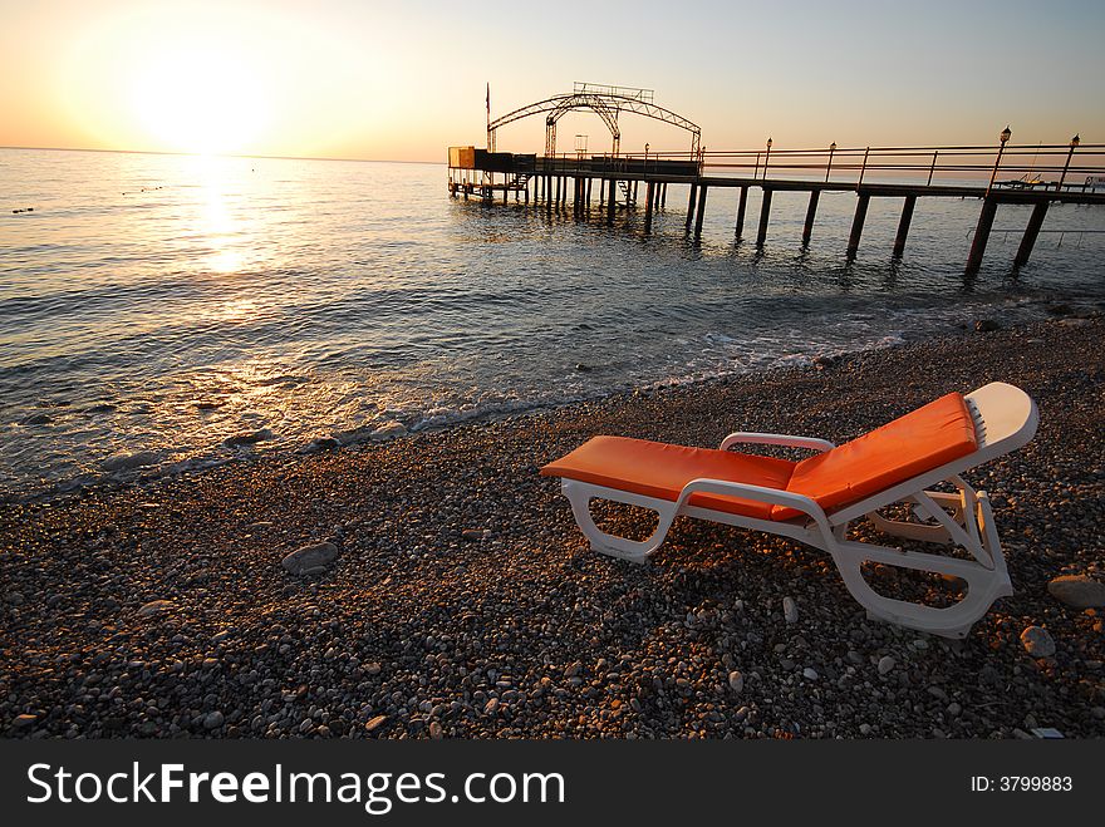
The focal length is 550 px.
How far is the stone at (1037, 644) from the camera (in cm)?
275.2
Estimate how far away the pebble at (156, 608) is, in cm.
351.6
